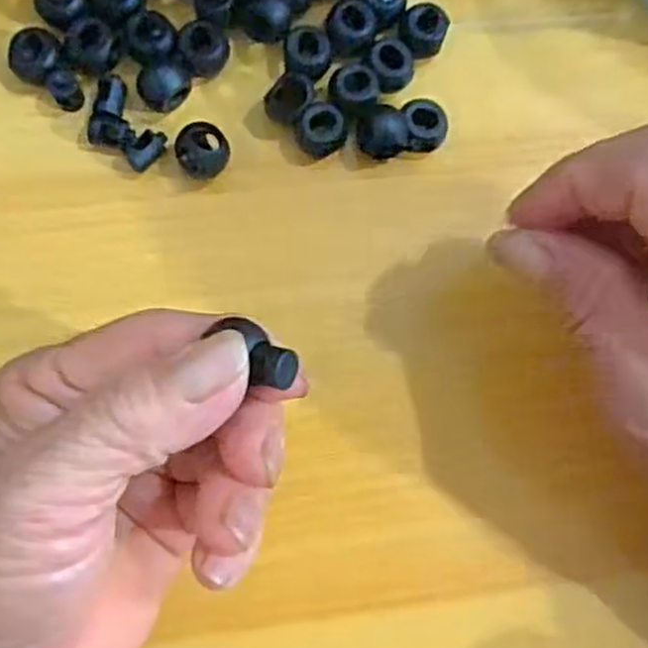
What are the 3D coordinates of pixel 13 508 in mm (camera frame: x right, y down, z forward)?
(-65, 39, 164)

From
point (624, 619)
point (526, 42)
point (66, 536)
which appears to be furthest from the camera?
point (526, 42)

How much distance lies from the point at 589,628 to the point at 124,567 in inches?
5.96

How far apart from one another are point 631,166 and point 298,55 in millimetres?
126

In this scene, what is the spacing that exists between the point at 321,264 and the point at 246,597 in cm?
11.3

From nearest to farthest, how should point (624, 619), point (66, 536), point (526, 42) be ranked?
1. point (66, 536)
2. point (624, 619)
3. point (526, 42)

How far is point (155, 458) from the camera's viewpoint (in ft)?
0.572

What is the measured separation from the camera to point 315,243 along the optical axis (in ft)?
0.888

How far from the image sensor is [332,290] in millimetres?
267

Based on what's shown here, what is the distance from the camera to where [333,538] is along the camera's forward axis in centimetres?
24.7

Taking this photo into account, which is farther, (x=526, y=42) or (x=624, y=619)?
(x=526, y=42)

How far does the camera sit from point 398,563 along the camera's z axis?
0.250m

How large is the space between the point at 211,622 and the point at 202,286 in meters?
0.108

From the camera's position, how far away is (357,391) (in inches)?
10.18

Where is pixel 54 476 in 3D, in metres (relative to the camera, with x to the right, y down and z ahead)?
(-0.057, 0.032, 0.165)

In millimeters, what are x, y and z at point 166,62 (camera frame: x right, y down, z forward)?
(-52, -86, 263)

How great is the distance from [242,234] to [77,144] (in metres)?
0.063

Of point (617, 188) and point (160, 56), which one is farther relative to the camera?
point (160, 56)

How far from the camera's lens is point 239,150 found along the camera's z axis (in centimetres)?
27.3

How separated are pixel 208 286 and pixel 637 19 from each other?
0.607 feet

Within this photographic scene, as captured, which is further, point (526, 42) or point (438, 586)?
point (526, 42)

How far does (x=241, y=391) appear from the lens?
0.581 ft

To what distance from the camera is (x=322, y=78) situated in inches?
10.56
